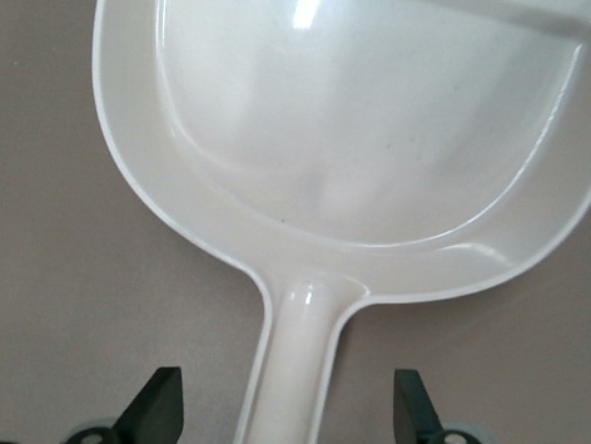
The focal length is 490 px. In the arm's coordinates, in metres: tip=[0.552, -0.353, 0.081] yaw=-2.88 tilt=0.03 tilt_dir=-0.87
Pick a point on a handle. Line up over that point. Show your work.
Handle: pixel (286, 393)
Going straight down, the gripper lands at: (292, 374)
Gap right in the picture ≈ -0.003 m
Gap up in the picture ≈ -0.007 m
Picture right, in the arm's axes = (cos(yaw), sin(yaw)) = (cos(-2.88), sin(-2.88)) = (-0.966, -0.259)
Picture up, in the arm's axes = (-sin(yaw), cos(yaw)) = (0.259, -0.966)
Move = gap right × picture right + gap up × picture up = -0.003 × (-0.966, -0.259) + (-0.007) × (0.259, -0.966) = (0.001, 0.008) m
Goal = tip + move = (0.552, -0.353) + (0.001, 0.008) = (0.553, -0.345) m
Length of the move = √(0.001² + 0.008²) = 0.008 m
Already lined up (within 0.02 m)? 0.008 < 0.02, so yes
